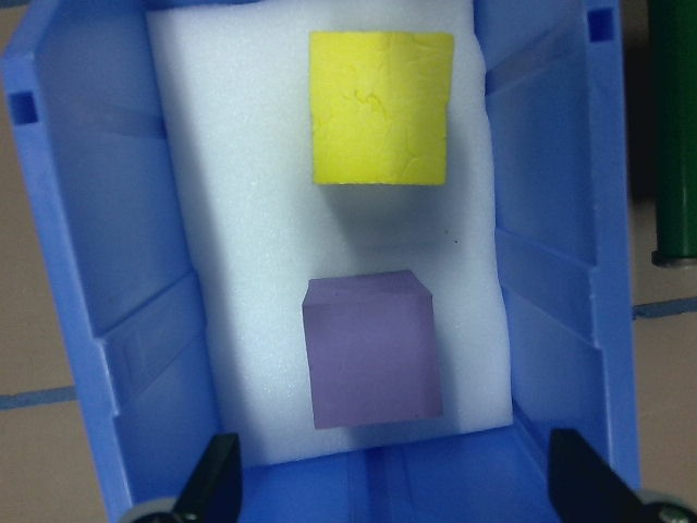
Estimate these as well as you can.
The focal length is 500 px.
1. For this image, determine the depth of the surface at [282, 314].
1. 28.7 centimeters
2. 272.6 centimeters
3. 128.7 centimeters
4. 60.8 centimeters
1
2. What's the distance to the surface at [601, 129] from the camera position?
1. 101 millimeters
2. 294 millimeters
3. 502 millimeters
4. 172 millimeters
4
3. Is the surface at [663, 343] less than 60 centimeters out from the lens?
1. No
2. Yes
2
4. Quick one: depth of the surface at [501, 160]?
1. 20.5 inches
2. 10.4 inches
2
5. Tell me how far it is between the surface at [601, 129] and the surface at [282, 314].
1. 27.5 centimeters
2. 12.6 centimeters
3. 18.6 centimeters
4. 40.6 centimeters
3
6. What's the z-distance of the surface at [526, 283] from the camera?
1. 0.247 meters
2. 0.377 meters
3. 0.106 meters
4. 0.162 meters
1
